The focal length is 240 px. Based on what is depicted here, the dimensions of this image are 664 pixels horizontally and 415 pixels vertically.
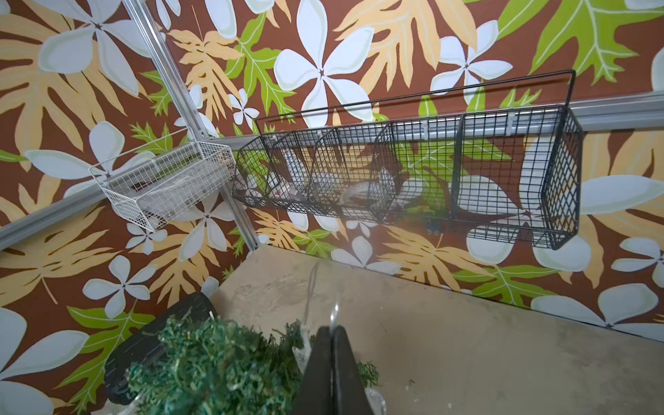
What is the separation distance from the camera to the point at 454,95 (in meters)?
0.375

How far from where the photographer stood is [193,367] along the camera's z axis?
0.149 m

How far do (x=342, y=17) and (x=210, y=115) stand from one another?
0.476 meters

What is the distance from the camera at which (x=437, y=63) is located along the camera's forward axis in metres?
0.362

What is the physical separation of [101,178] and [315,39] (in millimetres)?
578

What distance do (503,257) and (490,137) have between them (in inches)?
9.62

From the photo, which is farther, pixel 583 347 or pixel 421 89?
pixel 583 347

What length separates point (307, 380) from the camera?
67 mm

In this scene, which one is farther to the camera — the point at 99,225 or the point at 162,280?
the point at 162,280

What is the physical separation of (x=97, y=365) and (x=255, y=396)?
73.2 cm

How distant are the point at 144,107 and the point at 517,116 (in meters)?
0.814

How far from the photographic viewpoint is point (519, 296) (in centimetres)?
51.8

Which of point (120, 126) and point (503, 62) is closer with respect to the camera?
point (503, 62)

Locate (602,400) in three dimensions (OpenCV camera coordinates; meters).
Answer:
(0.420, 0.280, 0.373)

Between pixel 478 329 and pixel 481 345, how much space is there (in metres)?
0.032

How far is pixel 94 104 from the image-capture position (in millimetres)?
533

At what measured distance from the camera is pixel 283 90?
0.518 meters

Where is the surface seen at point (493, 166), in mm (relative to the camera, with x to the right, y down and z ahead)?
(274, -65, 405)

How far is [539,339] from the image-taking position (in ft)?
1.498

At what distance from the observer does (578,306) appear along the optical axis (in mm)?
467

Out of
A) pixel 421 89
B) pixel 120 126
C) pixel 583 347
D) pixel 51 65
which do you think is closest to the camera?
pixel 421 89

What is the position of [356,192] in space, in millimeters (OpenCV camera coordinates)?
(50, -29, 492)

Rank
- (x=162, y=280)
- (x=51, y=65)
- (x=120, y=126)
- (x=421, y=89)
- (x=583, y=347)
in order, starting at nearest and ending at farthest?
(x=421, y=89) → (x=583, y=347) → (x=51, y=65) → (x=120, y=126) → (x=162, y=280)
